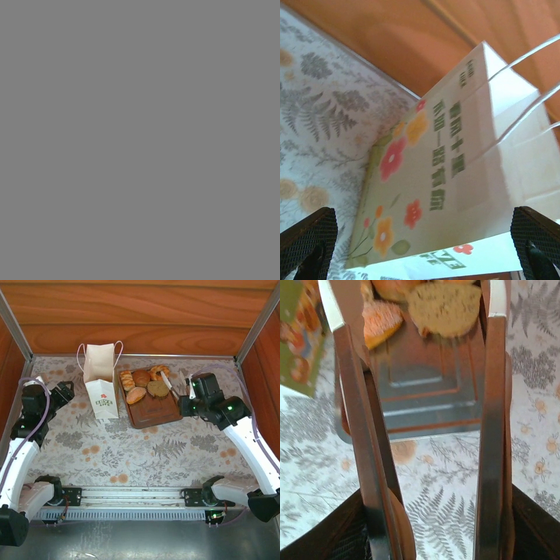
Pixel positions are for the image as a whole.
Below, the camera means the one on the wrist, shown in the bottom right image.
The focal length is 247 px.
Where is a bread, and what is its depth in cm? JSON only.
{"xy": [443, 307], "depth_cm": 37.8}
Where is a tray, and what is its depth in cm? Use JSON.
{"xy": [424, 396], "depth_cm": 37.5}
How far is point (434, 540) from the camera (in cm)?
33.0
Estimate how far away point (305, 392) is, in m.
0.384
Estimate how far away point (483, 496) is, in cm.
7.6
